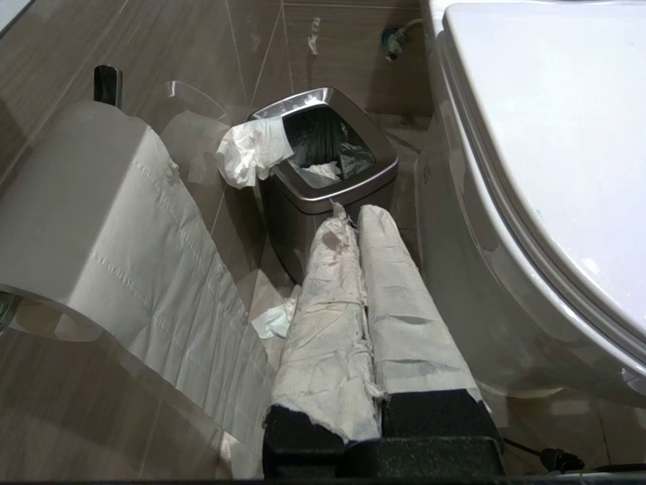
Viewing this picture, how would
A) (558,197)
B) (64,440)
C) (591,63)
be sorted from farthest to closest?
(591,63) > (558,197) > (64,440)

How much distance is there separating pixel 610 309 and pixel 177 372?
31.2cm

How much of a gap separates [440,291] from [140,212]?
58.3 centimetres

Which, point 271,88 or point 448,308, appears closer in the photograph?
point 448,308

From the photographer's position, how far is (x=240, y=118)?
703 mm

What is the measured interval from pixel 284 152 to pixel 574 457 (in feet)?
1.77

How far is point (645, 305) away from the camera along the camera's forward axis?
32.6 cm

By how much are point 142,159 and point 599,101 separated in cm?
44.7

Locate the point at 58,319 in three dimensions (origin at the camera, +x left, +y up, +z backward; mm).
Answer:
(118, -34, -189)

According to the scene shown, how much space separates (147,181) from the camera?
0.712 feet

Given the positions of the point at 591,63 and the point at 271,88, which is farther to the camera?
the point at 271,88

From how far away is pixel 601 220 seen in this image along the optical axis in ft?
1.20

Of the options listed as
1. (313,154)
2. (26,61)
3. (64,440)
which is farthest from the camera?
(313,154)

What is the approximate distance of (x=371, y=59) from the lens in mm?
1014

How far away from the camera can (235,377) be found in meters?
0.36

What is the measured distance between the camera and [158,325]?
0.751 feet

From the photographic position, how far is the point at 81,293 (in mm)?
172

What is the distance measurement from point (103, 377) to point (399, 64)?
89.7 cm

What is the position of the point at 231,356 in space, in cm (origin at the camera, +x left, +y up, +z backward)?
(7.4, -9.1, -34.8)

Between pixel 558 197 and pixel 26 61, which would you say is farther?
pixel 558 197

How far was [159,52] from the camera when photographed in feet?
1.31

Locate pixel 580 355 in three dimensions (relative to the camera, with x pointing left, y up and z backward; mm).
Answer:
(-217, -95, -371)

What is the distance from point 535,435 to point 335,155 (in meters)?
0.56
